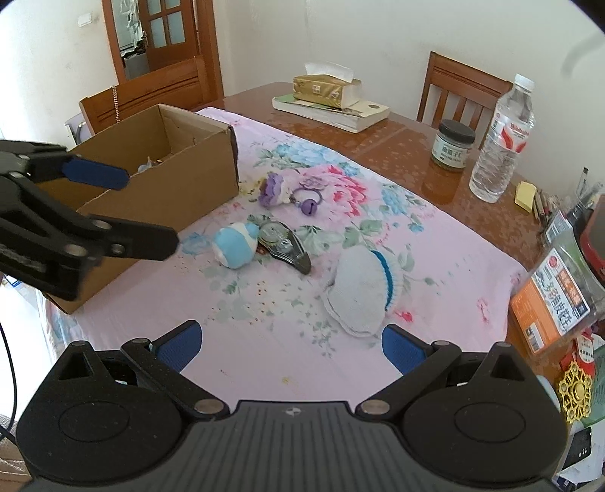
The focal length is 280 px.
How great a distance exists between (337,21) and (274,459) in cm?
164.2

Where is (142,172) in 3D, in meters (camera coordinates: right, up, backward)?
(-0.153, 0.090, -0.249)

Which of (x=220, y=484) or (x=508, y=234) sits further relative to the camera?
(x=508, y=234)

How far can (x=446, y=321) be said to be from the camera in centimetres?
25.1

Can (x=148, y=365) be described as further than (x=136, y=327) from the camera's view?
No

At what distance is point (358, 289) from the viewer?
0.233 metres

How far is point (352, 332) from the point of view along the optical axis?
23.7 cm

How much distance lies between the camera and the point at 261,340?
24.8 cm

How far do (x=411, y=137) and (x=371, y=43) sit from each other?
37.72 inches

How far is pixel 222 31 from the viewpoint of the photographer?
5.124 ft

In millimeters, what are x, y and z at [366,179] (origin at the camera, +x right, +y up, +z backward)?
(111, 122, -404)

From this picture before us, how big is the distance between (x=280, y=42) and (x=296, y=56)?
0.551ft

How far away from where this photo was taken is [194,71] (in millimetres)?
661

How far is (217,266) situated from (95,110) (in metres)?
0.643

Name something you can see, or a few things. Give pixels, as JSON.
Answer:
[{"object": "dark-lidded glass jar", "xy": [452, 150]}, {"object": "clear plastic water bottle", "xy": [503, 144]}]

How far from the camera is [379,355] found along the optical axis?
0.770 ft

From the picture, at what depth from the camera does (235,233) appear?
0.906 ft
